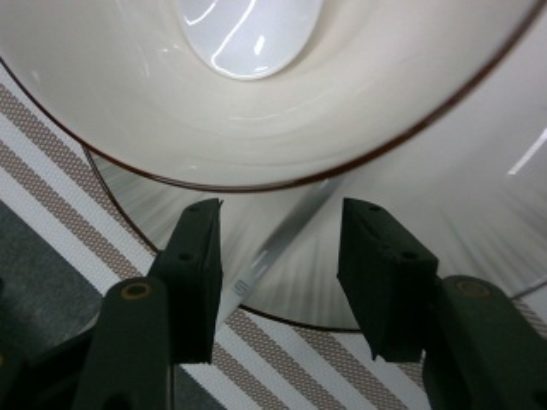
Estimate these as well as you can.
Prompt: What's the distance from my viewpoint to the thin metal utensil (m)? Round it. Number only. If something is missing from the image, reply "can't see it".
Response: 0.14

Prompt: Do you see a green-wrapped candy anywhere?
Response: No

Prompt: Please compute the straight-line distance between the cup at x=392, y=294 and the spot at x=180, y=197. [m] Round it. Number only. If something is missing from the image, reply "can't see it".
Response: can't see it

